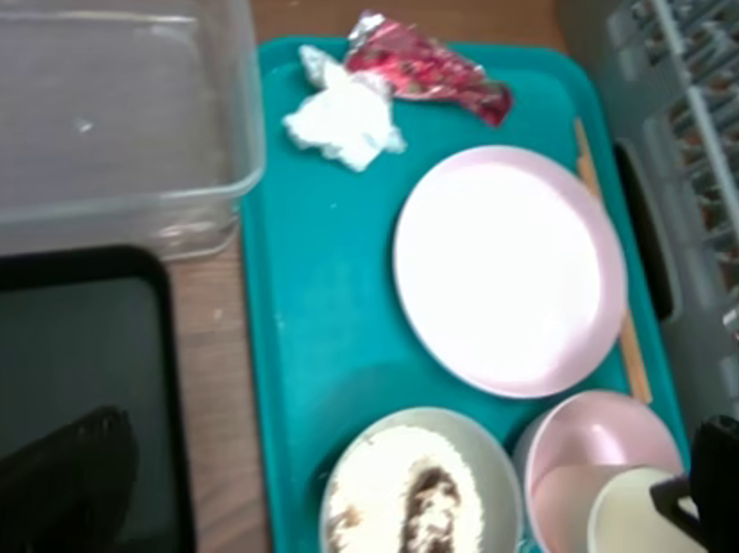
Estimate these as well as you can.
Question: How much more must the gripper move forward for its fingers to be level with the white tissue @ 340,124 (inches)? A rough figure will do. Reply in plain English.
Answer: That'd be 13 inches.

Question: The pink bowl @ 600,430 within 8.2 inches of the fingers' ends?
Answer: No.

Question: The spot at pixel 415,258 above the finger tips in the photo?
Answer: Yes.

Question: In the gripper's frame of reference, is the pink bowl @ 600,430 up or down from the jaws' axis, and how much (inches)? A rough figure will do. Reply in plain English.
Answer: The gripper should go 9 inches down.

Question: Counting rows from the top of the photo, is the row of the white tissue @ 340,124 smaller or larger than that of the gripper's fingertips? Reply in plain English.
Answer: The row number is smaller for the white tissue @ 340,124.

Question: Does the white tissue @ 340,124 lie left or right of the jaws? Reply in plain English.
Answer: Easy: left.

